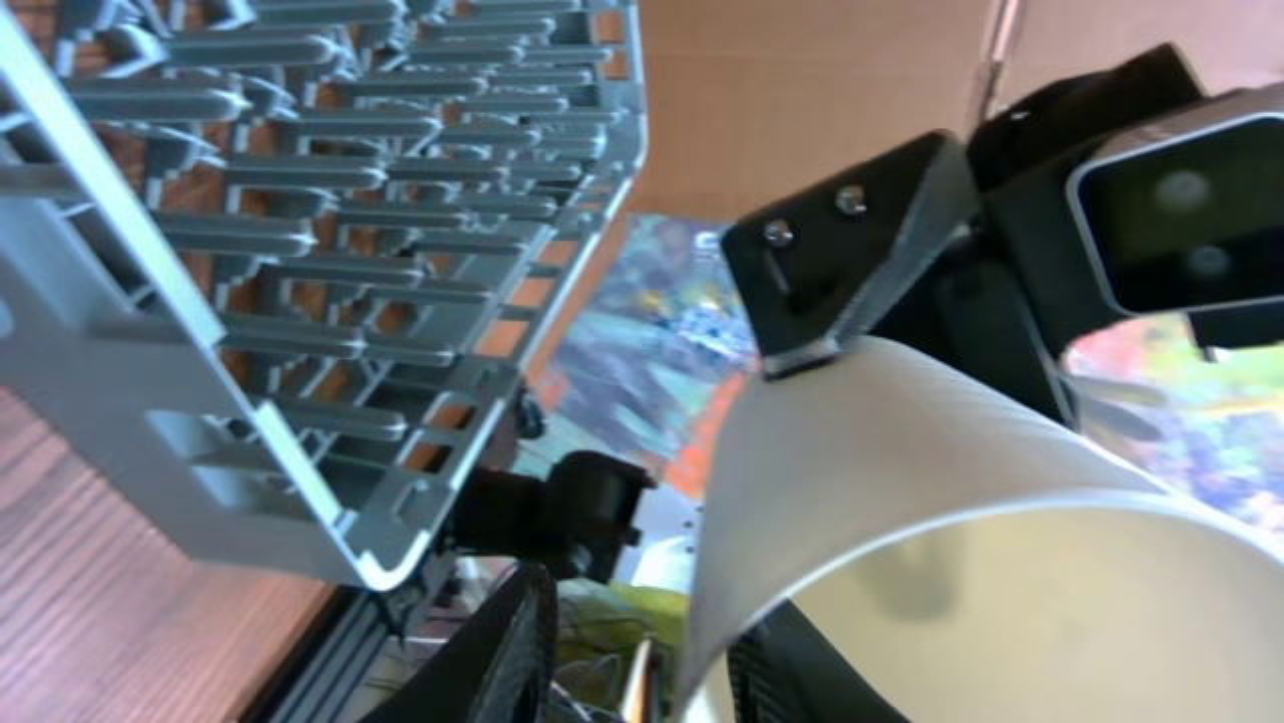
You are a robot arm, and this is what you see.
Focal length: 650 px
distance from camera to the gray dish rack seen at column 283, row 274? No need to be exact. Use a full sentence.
The distance between the lens and the gray dish rack seen at column 283, row 274 is 33 cm.
